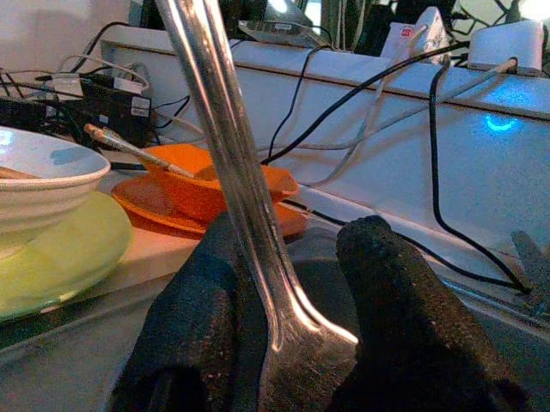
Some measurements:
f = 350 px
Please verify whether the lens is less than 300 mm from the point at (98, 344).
Yes.
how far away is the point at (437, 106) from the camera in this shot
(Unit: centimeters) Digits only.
42.2
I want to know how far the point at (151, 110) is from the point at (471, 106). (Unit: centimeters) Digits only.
55.4
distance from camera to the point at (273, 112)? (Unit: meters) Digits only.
0.537
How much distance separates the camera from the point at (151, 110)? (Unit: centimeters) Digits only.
68.2
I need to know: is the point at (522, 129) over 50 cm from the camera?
No.
